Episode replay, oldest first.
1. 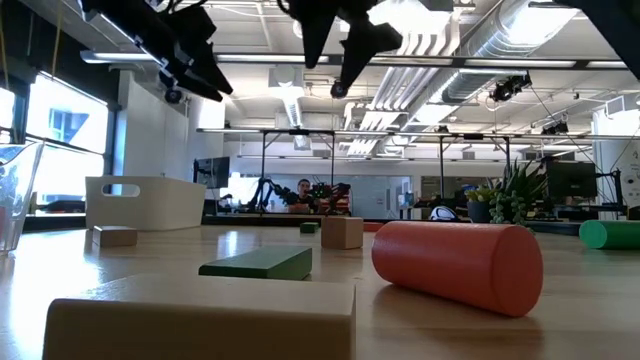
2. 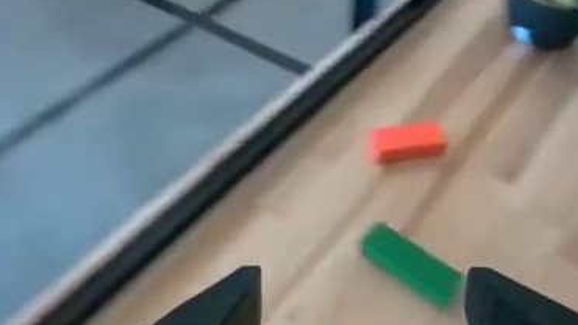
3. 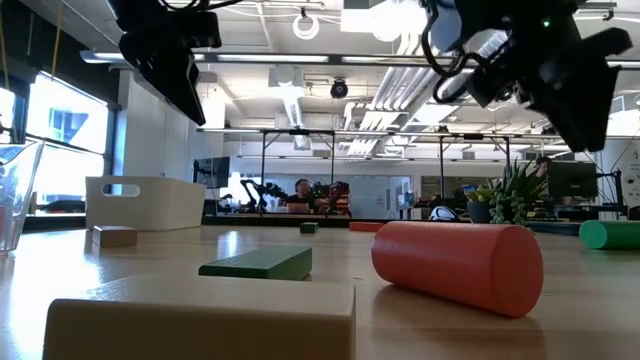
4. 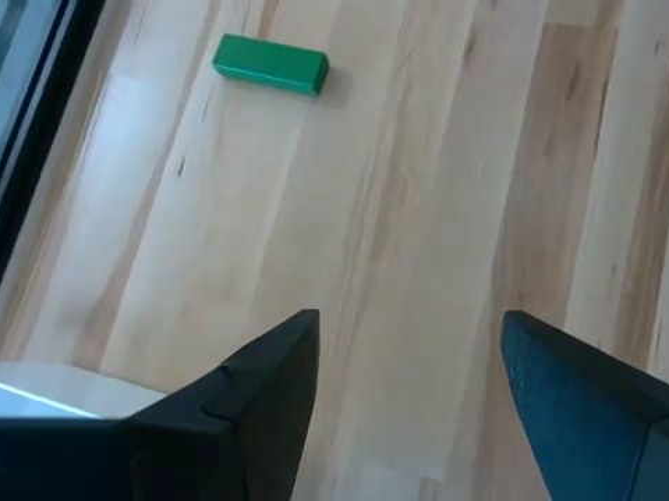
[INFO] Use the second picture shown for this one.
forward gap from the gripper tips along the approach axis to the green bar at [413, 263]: 9.0 inches.
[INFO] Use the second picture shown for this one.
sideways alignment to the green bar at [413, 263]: 2.0 inches to the right.
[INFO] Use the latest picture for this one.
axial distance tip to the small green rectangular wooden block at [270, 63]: 8.6 inches.
